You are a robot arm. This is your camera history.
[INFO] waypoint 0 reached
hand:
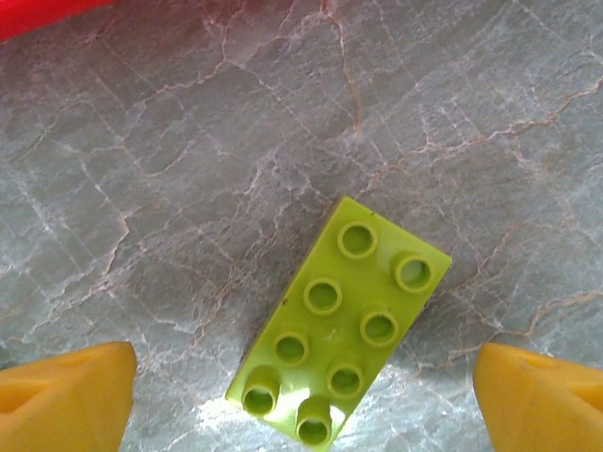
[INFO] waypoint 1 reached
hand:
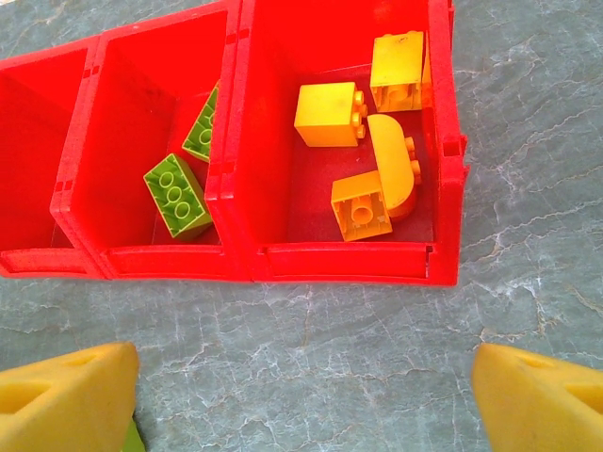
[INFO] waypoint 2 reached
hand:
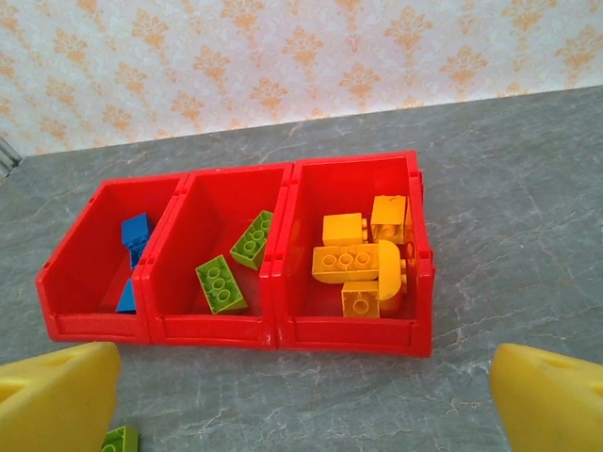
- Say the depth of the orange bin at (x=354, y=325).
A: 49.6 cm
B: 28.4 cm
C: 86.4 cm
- B
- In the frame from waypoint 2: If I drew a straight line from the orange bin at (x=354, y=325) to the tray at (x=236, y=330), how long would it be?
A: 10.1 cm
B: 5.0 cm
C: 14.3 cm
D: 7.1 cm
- A
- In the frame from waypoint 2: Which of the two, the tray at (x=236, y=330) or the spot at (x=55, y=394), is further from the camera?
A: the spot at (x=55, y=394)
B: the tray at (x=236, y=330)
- B
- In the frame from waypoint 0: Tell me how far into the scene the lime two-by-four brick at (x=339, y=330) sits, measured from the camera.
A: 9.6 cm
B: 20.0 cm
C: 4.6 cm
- A
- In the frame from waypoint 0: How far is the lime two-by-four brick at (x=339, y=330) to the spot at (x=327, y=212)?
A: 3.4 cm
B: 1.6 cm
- A
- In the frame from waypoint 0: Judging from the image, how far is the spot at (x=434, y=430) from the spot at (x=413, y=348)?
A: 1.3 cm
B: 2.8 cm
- B
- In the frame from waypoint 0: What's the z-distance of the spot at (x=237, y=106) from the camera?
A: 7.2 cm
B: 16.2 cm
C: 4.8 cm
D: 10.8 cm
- D
